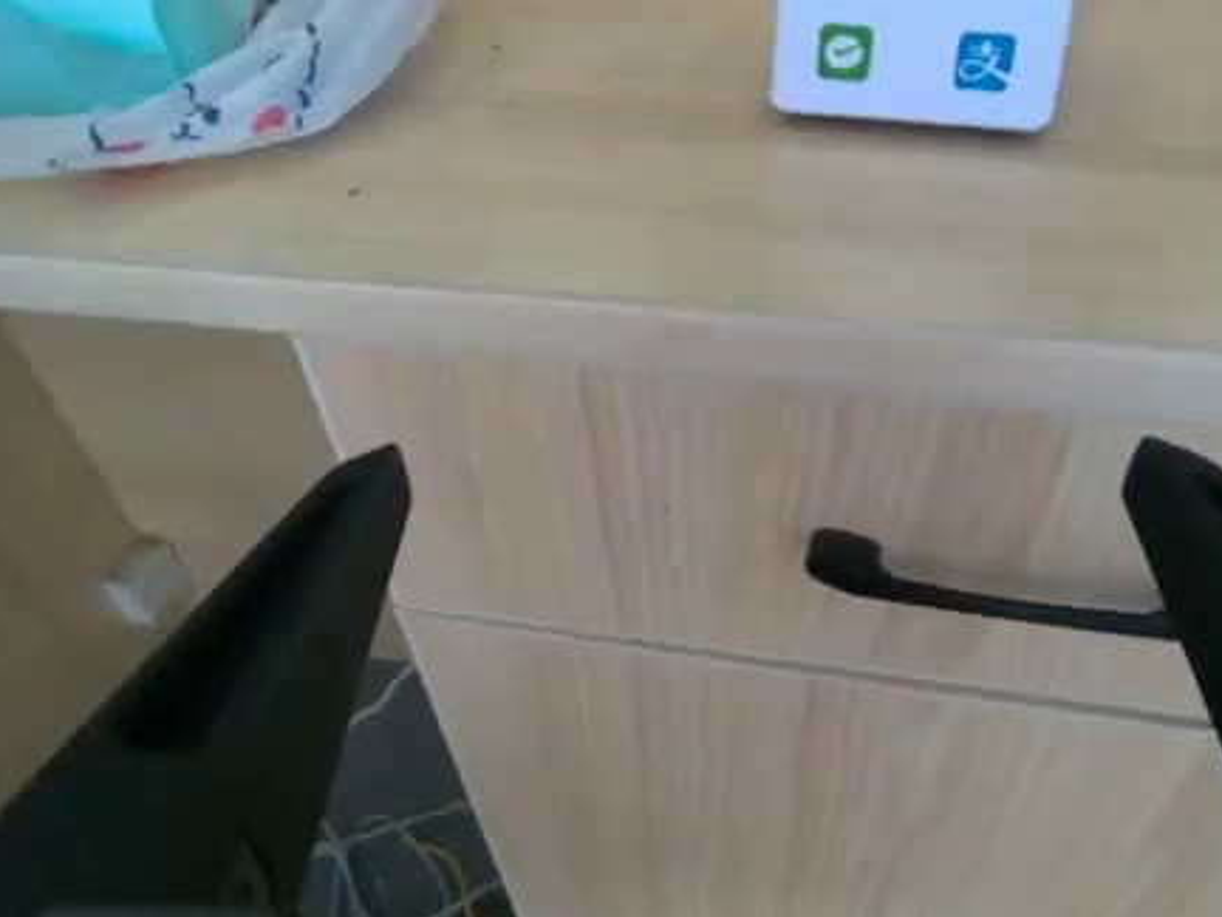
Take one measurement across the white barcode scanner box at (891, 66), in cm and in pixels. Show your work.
True size ≈ 8.9 cm
Edge pixels: (776, 66), (1062, 66)
Size in the image = 1062 - 776 = 286 px
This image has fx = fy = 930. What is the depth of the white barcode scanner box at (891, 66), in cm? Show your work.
Distance from the camera = focal length × true size / size in the image = 930 × 8.9 / 286 = 28.9 cm
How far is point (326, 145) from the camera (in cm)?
31.2
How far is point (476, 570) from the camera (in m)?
0.313
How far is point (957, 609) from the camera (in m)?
0.271
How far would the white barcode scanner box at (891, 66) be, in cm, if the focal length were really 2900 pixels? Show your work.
Distance from the camera = focal length × true size / size in the image = 2900 × 8.9 / 286 = 90.2 cm
